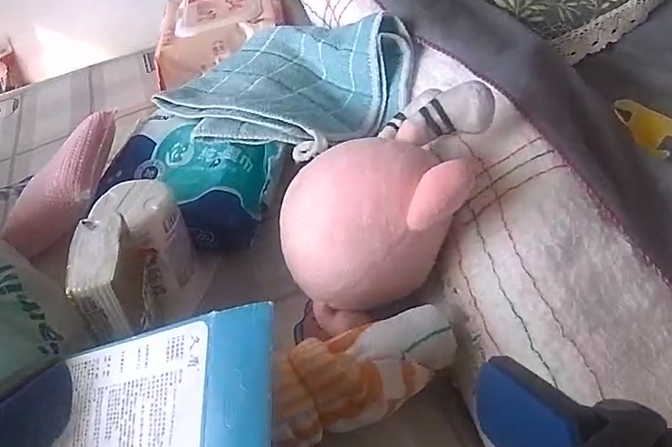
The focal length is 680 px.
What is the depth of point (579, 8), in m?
0.450
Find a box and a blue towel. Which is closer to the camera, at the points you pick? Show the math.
Box: pixel (204, 23), depth: about 57.3 cm
Blue towel: pixel (309, 88), depth: about 44.8 cm
Depths: 44.8 < 57.3
Answer: blue towel
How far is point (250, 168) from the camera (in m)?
0.402
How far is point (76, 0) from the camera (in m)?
1.921
